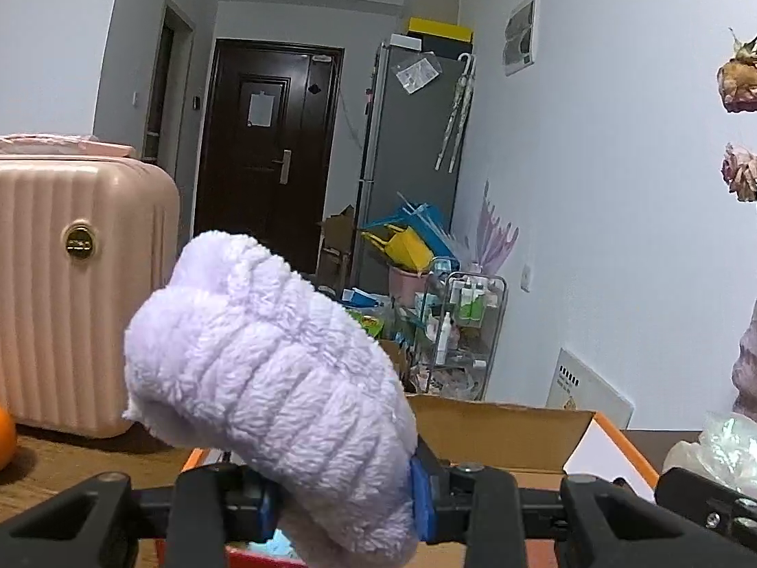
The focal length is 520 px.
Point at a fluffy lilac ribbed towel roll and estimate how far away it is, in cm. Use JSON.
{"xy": [241, 360], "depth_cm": 10.0}
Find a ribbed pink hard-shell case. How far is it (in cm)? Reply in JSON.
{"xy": [13, 271], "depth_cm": 33.9}
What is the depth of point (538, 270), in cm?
169.9
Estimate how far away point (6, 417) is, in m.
0.334
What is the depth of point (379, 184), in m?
2.845
